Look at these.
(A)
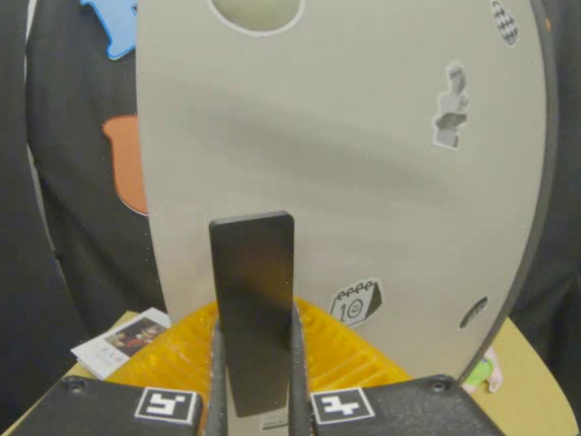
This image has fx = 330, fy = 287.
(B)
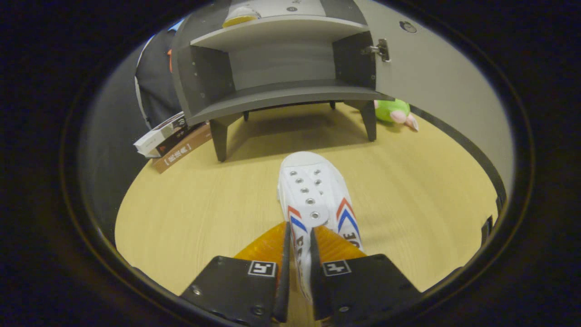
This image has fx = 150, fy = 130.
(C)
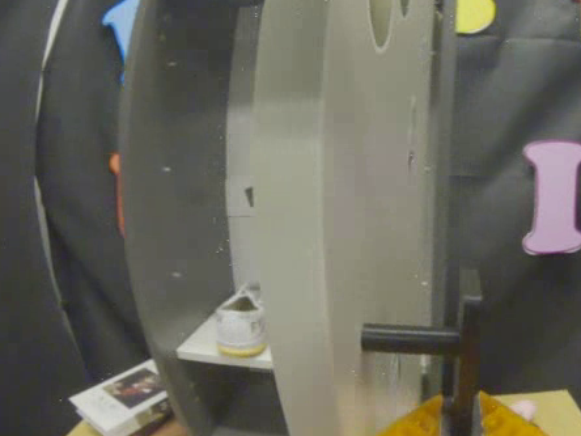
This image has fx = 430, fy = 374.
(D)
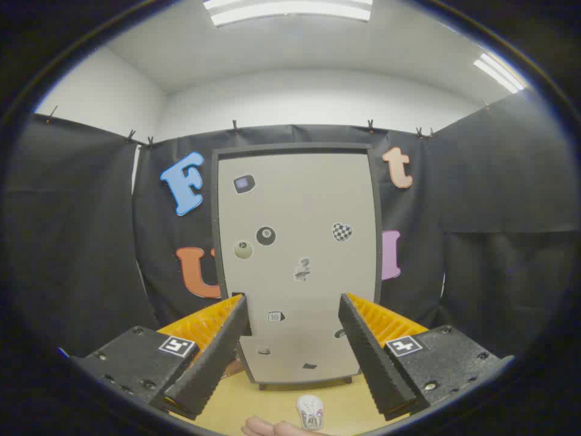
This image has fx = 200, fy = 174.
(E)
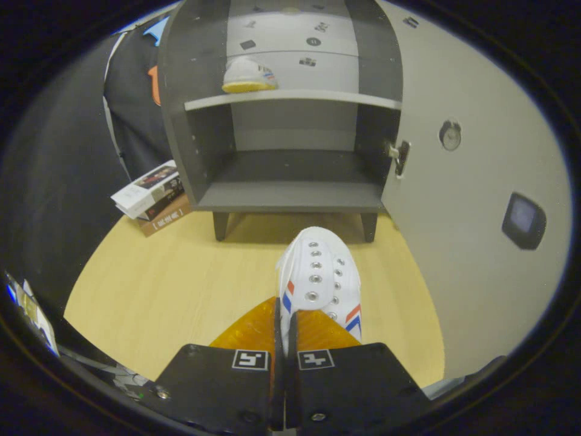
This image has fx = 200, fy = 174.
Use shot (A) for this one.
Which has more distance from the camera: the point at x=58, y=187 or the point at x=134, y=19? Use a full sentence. Ranking the point at x=134, y=19 and the point at x=58, y=187 by depth, the farther comes out as the point at x=58, y=187.
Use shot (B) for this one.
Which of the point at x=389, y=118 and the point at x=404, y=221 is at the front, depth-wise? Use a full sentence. Looking at the point at x=389, y=118 and the point at x=404, y=221, the camera sits closer to the point at x=404, y=221.
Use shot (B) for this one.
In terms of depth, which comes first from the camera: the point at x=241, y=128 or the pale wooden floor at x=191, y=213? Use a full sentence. Looking at the point at x=241, y=128 and the pale wooden floor at x=191, y=213, the camera sits closer to the pale wooden floor at x=191, y=213.
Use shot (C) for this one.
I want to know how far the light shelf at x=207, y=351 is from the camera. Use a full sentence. Along the camera's viewing axis, the light shelf at x=207, y=351 is 57.8 centimetres out.
